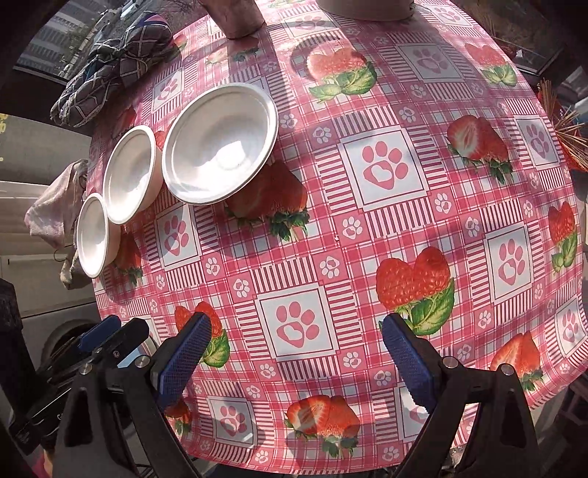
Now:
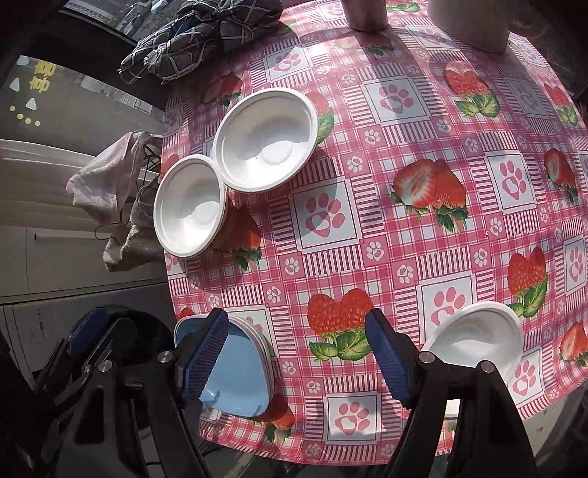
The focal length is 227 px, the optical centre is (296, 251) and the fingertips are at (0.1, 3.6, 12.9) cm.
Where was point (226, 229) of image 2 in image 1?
[122, 252]
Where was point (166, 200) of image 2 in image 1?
[85, 230]
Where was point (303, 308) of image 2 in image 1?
[172, 318]
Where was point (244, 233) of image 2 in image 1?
[132, 255]
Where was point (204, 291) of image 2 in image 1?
[116, 303]
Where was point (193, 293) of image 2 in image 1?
[110, 306]
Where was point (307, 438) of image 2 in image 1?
[202, 434]
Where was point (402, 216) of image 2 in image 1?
[234, 229]
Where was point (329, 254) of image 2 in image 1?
[181, 271]
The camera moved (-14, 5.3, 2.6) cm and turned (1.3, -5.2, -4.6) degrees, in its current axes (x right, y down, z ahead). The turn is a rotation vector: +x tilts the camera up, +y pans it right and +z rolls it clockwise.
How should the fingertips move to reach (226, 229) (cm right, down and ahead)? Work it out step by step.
Same point in image 1: (122, 252)
Lens distortion: too large to triangulate
Depth ≈ 27.3 cm
Right of the camera ≈ -8.7 cm
Down from the camera ≈ -2.7 cm
Offset = (right, down, depth) - fingertips = (-8.7, -2.7, 27.3) - (0.1, 3.6, 12.9) = (-8.8, -6.3, 14.4) cm
Between the fingers? no
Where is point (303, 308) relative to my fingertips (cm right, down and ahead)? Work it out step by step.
Same point in image 1: (172, 318)
Lens distortion: too large to triangulate
Depth ≈ 24.2 cm
Right of the camera ≈ 0.7 cm
Down from the camera ≈ 6.3 cm
Offset = (right, down, depth) - fingertips = (0.7, 6.3, 24.2) - (0.1, 3.6, 12.9) = (0.6, 2.7, 11.3) cm
Between the fingers? no
